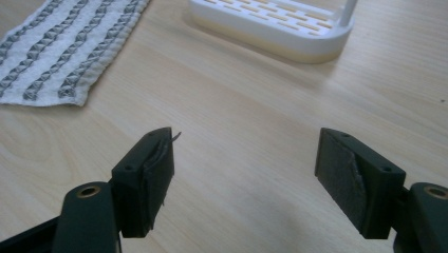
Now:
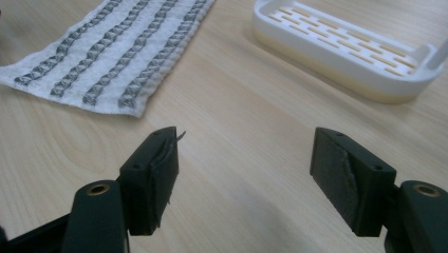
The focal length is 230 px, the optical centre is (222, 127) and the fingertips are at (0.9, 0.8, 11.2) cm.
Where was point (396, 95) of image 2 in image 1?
[320, 54]
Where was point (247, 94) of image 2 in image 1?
[186, 72]
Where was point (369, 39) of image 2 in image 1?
[295, 9]
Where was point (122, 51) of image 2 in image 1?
[63, 48]
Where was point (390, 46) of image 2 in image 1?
[314, 13]
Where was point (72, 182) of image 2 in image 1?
[15, 174]
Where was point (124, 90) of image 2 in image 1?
[63, 81]
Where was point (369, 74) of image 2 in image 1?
[295, 39]
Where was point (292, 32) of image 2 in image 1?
[226, 11]
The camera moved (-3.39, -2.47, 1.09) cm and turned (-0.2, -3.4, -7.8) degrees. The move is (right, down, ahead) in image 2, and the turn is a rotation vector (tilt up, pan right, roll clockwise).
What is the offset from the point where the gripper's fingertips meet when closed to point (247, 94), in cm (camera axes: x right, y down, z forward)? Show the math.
Match in image 1: (186, 72)
Lens distortion: small
With the camera's turn undone = (186, 72) rotated by (0.2, 3.4, 7.8) degrees = (208, 68)
Shift in x = 208 - 247 = -39 px
Pixels from centre = 208 - 222 = -14 px
Depth = (focal length * move right - pixels from centre * move ahead) / shift = (230 * (-3.39) - (-14) * 1.09) / (-39) = (-779.7 - (-15.26)) / (-39) = -764.44 / (-39) = 19.6 cm
Right of the camera = (x - centre x) * depth / focal length = (247 - 222) * 19.6 / 230 = 2.1 cm
Down from the camera = (y - centre y) * depth / focal length = (94 - 127) * 19.6 / 230 = -2.8 cm
Offset = (right, down, depth) - fingertips = (2.1, -2.8, 19.6) - (0.9, 0.8, 11.2) = (1.2, -3.6, 8.4) cm
Between the fingers? no
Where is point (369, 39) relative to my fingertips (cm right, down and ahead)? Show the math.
Match in image 1: (295, 9)
Lens distortion: small
With the camera's turn undone = (295, 9) rotated by (0.2, 3.4, 7.8) degrees = (326, 17)
Shift in x = 326 - 369 = -43 px
Pixels from centre = 326 - 222 = 104 px
Depth = (focal length * move right - pixels from centre * move ahead) / shift = (230 * (-3.39) - 104 * 1.09) / (-43) = (-779.7 - 113.36) / (-43) = -893.06 / (-43) = 20.8 cm
Right of the camera ≈ 13.4 cm
Down from the camera ≈ -8.1 cm
Offset = (right, down, depth) - fingertips = (13.4, -8.1, 20.8) - (0.9, 0.8, 11.2) = (12.5, -8.9, 9.6) cm
Between the fingers? no
